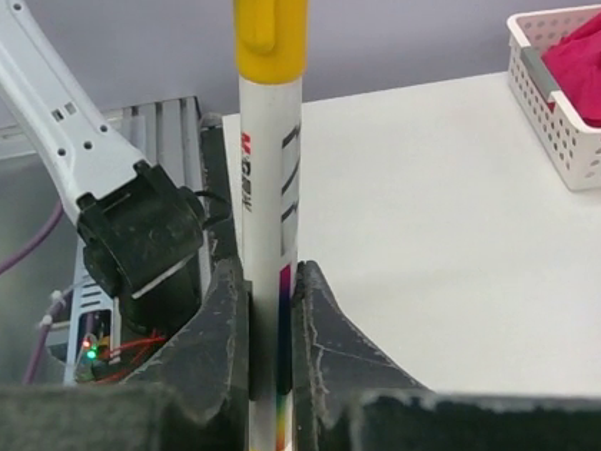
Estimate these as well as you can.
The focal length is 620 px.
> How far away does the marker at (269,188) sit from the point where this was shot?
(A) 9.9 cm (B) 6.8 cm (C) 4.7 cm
(A)
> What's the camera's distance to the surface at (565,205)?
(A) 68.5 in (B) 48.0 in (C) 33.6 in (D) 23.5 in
(D)
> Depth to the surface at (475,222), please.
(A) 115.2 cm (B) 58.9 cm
(B)
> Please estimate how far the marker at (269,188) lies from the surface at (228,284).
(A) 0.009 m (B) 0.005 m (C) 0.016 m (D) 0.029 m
(D)
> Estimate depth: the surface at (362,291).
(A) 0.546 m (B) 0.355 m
(A)
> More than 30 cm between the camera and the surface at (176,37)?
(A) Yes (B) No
(A)
